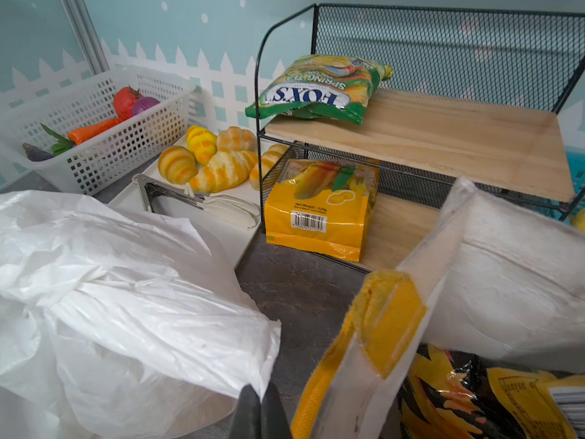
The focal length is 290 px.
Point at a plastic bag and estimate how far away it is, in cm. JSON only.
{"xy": [4, 374], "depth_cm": 16.0}
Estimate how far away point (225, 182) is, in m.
0.514
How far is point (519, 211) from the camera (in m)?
0.158
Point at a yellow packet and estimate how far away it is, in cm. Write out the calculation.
Location: (323, 194)
Edges: (270, 193), (370, 216)
Size in the image = √((370 − 270)² + (216 − 193)²) = 103 px
Physical size ≈ 13.4 cm
Distance = focal length × physical size / size in the image = 290 × 13.4 / 103 = 37.7 cm
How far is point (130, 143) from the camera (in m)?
0.543
